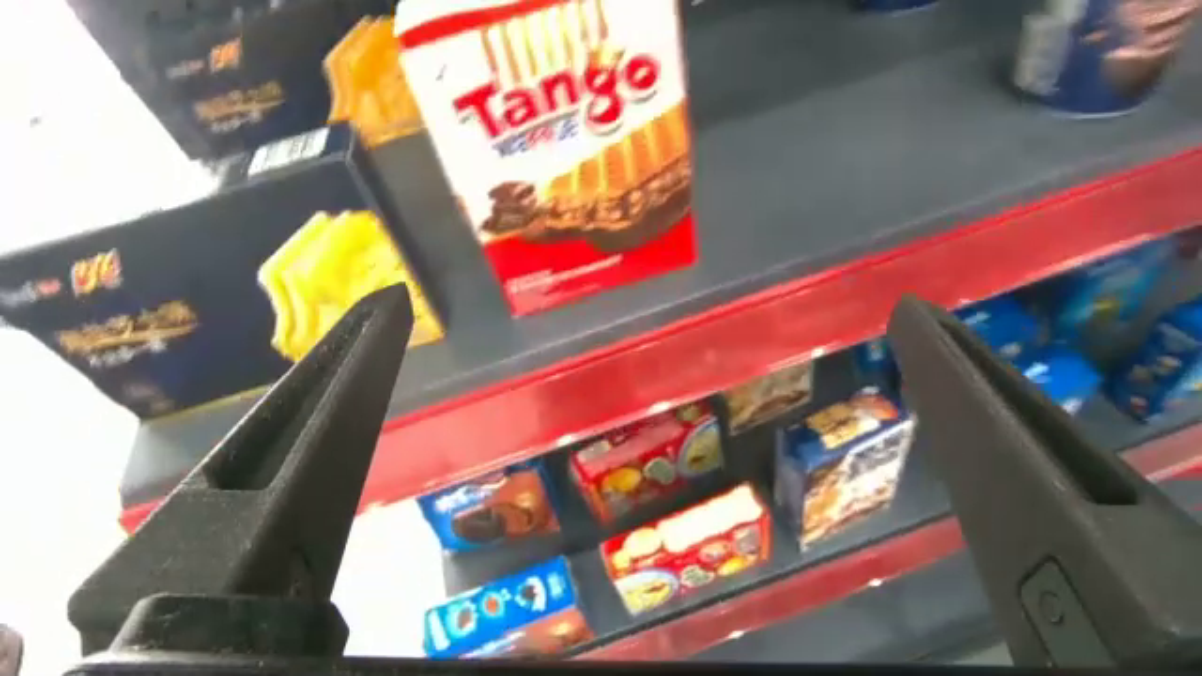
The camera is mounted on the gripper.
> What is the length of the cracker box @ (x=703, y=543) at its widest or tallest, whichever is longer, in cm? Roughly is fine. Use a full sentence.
Lengthwise, the cracker box @ (x=703, y=543) comes in at around 15 centimeters.
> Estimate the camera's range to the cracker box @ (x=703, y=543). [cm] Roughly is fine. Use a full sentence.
The camera's distance to the cracker box @ (x=703, y=543) comes out to 54 centimeters.
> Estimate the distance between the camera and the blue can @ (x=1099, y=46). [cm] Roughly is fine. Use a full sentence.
Measured from the camera, the blue can @ (x=1099, y=46) is 31 centimeters away.
